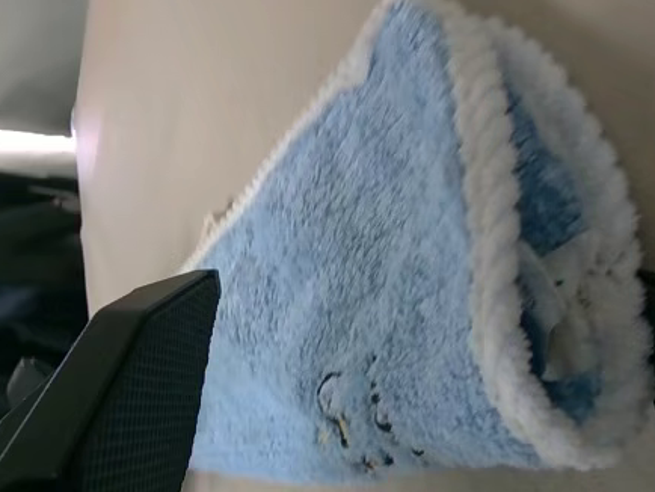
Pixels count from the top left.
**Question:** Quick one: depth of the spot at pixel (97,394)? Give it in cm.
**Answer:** 6.3

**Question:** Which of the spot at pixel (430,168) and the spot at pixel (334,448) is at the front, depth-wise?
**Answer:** spot at pixel (430,168)

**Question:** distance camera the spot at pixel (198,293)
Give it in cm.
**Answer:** 9.3

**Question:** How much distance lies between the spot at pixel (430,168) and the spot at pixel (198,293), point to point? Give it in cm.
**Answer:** 4.3

